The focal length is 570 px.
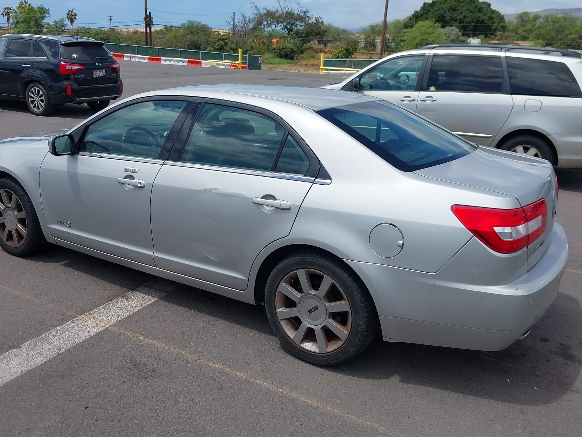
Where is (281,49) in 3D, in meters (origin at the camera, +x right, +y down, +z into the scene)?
(-1.01, -17.14, 57.91)

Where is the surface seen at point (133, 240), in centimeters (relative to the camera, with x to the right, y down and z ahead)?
(-116, 16, 420)

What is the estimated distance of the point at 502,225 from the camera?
299 cm

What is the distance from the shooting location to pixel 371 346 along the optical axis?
12.5 ft

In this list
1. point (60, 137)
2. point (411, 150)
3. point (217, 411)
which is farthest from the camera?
point (60, 137)

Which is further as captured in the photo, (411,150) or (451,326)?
(411,150)

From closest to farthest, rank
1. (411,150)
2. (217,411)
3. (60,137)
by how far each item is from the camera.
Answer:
(217,411)
(411,150)
(60,137)

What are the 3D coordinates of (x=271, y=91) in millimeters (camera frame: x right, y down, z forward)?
(-143, -939, 4214)

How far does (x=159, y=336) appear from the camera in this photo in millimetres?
3845

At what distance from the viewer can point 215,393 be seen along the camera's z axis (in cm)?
324

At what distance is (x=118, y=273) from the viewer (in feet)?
16.0

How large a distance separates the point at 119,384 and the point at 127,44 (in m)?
56.7

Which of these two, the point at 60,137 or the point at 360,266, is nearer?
the point at 360,266

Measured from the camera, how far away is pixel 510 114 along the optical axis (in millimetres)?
7895

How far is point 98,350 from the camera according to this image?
365cm

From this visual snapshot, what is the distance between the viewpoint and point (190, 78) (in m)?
26.0

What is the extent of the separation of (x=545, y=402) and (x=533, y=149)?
538 centimetres

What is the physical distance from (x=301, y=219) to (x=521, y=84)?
230 inches

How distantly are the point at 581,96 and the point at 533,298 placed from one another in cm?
556

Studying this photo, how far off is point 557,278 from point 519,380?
2.15ft

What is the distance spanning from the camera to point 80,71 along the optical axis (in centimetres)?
1269

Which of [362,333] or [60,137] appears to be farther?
[60,137]

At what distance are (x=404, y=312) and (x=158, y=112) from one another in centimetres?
235
